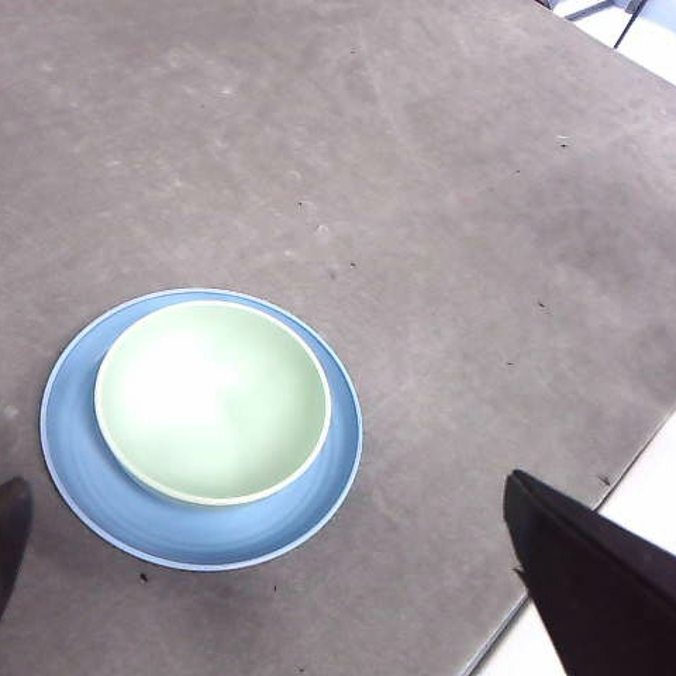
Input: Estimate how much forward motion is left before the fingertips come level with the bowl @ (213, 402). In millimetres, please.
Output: About 285mm.
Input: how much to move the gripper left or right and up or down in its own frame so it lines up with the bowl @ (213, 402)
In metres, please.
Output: Move the gripper 0.040m left and 0.121m down.
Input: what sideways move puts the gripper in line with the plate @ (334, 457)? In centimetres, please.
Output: Close to 4.0cm right.
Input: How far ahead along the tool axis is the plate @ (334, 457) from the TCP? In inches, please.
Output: That'd be 10.1in.
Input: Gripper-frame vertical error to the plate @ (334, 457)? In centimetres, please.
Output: It's 14.6cm down in the gripper's frame.
